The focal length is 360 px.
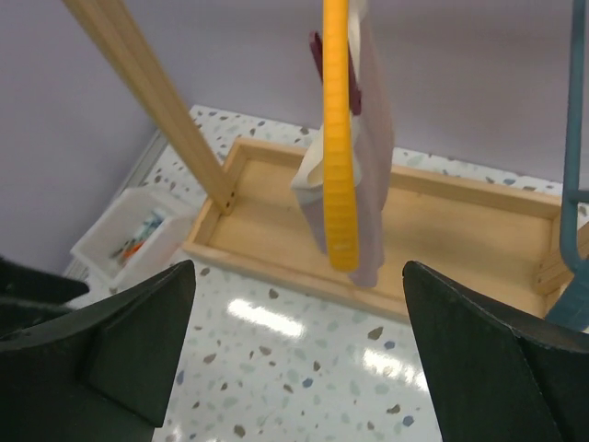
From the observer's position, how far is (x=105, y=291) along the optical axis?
2.118 ft

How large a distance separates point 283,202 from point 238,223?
90mm

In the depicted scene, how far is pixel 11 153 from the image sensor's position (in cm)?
57.4

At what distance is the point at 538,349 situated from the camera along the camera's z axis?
6.6 cm

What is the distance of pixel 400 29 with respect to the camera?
0.471m

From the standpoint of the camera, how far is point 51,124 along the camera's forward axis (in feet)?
2.030

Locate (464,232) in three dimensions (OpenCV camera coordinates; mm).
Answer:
(261, 9, 579)

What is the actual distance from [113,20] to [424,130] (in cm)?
47.7

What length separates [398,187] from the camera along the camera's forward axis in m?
0.628

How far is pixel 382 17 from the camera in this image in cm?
46.5

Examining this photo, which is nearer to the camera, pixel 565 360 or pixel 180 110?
pixel 565 360

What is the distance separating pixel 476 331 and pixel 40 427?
0.094 m

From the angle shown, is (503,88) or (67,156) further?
(67,156)

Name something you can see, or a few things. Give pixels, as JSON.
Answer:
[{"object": "yellow hanger", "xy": [338, 138]}]

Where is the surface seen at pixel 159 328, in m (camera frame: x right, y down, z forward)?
(-0.044, 0.032, 0.113)

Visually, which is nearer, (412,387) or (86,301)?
(412,387)

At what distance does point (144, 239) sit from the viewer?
67.0cm

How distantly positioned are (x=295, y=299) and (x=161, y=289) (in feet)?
1.575
